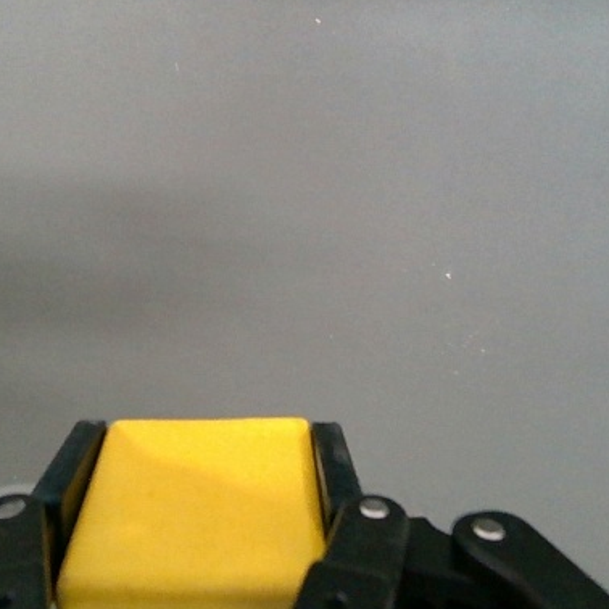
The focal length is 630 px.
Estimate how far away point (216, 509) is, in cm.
12.1
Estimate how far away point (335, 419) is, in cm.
64.1
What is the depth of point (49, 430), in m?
0.69
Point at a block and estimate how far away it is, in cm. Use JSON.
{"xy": [197, 530], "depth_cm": 11.6}
